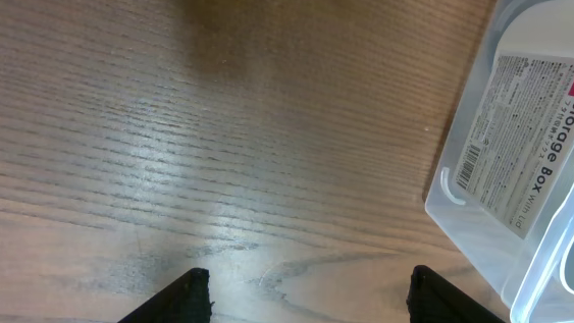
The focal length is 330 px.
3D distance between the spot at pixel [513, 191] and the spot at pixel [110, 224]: 21.3cm
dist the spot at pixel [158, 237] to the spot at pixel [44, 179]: 6.6cm
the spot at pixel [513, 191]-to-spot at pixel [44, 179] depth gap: 3.1cm
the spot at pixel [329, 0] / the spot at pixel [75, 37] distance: 12.0cm
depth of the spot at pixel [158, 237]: 20.4cm
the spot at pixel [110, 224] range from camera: 19.4cm
